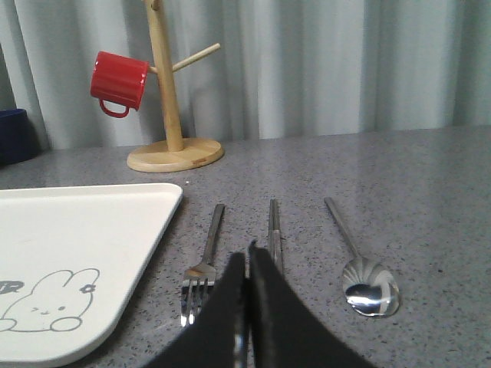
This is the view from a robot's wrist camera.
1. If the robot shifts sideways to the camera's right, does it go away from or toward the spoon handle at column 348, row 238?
toward
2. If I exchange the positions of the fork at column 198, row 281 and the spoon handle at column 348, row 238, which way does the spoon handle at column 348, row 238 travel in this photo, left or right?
left
